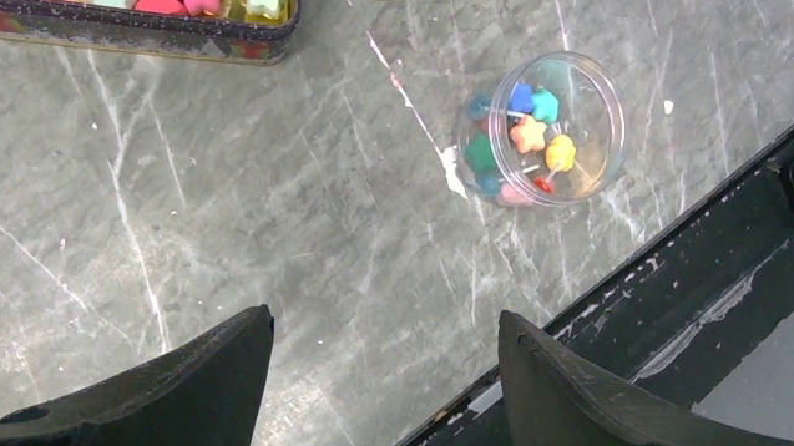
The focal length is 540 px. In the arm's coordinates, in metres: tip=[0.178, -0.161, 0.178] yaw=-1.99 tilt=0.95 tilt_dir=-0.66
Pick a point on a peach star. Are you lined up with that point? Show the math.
Peach star: at (529, 131)
Going straight down, the gripper lands at: (301, 295)
Offset right in the picture ≈ 0.133 m
Offset up in the picture ≈ 0.100 m
Picture right, in the arm's axes = (cos(yaw), sin(yaw)) = (cos(-1.99), sin(-1.99)) = (-0.407, -0.913)
Picture up, in the arm's axes = (-sin(yaw), cos(yaw)) = (0.913, -0.407)
Move = offset right × picture right + offset up × picture up = 0.133 × (-0.407, -0.913) + 0.100 × (0.913, -0.407) = (0.037, -0.162) m
New position = tip + move = (0.178, -0.161) + (0.037, -0.162) = (0.215, -0.323) m
Distance to move = √(0.037² + (-0.162)²) = 0.166 m
Lined up (within 0.02 m)? 0.166 ≥ 0.02, so no
